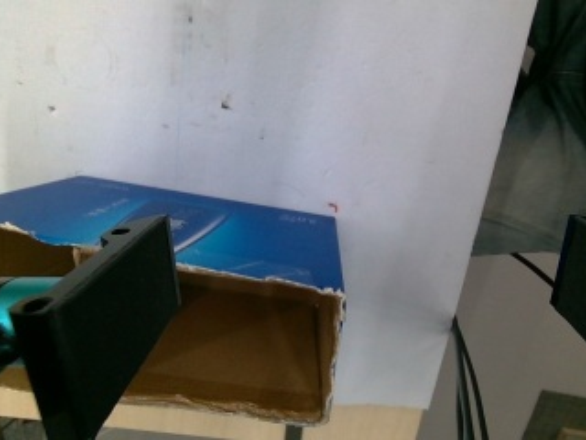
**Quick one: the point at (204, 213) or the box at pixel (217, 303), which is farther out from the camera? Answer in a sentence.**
In terms of distance to the camera, between the box at pixel (217, 303) and the point at (204, 213) the larger belongs to the box at pixel (217, 303).

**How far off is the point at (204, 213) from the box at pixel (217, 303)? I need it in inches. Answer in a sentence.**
The direct distance between the box at pixel (217, 303) and the point at (204, 213) works out to 4.1 in.

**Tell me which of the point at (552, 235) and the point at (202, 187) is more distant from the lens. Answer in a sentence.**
Between the point at (552, 235) and the point at (202, 187), the greater distance from the camera belongs to the point at (552, 235).

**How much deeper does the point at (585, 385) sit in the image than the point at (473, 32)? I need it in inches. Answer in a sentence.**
The distance from the camera to the point at (585, 385) minus the distance to the point at (473, 32) comes out to 31.5 in.

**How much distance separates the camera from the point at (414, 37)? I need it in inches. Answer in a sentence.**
In camera coordinates, the point at (414, 37) has a depth of 13.4 in.

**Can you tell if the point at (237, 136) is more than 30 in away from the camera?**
No

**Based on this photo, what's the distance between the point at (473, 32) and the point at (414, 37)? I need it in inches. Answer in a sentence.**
Going straight from the point at (473, 32) to the point at (414, 37) covers 2.1 in.

